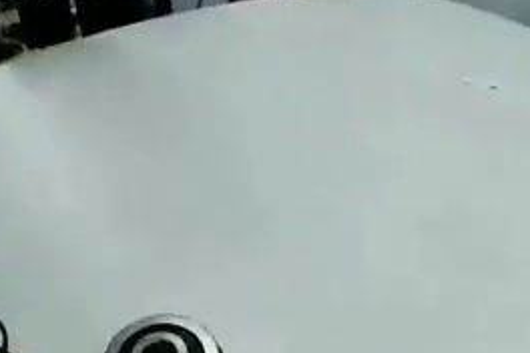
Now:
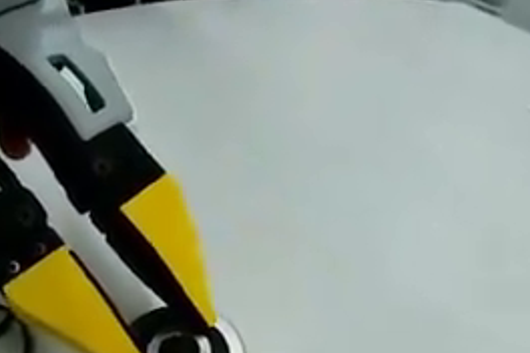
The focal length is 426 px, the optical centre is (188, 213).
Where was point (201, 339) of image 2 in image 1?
[177, 342]
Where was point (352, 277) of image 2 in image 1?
[315, 267]
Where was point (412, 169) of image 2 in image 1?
[360, 157]
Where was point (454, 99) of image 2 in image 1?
[394, 82]
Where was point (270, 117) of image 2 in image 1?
[217, 129]
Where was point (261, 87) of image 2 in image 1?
[206, 101]
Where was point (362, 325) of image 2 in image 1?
[330, 309]
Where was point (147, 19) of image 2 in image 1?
[88, 49]
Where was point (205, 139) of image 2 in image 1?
[160, 160]
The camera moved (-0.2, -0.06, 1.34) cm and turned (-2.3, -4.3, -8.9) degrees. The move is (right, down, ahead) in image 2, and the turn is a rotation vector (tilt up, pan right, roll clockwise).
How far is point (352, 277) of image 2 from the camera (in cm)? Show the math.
In image 1: (315, 267)
Lens distortion: too large to triangulate
Depth: about 17.5 cm
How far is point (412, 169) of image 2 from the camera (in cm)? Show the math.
In image 1: (360, 157)
Lens distortion: too large to triangulate
Depth: about 23.7 cm
